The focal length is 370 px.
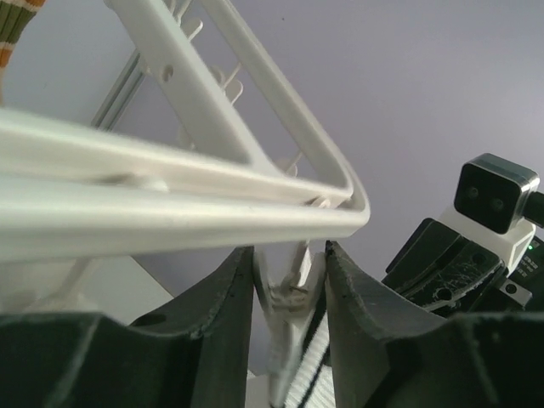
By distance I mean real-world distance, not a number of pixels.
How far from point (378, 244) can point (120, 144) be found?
66.4 centimetres

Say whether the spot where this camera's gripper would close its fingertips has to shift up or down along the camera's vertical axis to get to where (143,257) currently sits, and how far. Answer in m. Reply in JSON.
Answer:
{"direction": "down", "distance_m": 0.101}

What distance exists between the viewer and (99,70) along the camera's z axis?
27.41 inches

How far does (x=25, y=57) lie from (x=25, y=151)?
62.8cm

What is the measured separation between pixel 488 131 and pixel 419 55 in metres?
0.178

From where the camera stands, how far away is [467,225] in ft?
0.817

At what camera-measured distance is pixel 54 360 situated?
0.033 meters

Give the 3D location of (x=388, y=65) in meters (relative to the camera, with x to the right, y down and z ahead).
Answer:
(0.209, -0.246, 0.638)

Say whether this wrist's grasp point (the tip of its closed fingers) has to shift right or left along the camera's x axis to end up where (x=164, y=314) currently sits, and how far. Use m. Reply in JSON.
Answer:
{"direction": "left", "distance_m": 0.030}

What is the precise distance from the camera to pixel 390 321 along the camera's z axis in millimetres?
68

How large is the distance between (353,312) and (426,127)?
63.3 cm

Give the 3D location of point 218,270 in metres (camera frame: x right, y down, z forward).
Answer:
(-0.016, 0.020, 0.111)

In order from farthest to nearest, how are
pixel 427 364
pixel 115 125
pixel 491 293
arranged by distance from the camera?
pixel 115 125
pixel 491 293
pixel 427 364

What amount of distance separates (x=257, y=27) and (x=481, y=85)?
41.7 centimetres

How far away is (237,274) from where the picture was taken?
0.350ft

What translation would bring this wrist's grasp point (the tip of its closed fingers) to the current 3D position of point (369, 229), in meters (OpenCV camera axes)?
(0.180, 0.032, 0.543)

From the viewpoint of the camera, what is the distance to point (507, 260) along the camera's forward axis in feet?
0.746

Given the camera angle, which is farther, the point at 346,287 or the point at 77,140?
the point at 346,287

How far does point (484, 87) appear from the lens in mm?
601

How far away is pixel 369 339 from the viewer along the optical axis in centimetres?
6.5

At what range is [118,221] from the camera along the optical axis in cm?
7.6

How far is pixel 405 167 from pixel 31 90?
647 millimetres

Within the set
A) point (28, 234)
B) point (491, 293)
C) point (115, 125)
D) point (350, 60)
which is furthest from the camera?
point (115, 125)

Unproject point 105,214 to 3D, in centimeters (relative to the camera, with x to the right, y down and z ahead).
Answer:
(-3.3, 0.2, 7.4)

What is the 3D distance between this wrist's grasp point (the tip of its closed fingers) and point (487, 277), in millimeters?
147

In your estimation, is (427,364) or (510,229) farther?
(510,229)

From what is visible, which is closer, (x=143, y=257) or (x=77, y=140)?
(x=77, y=140)
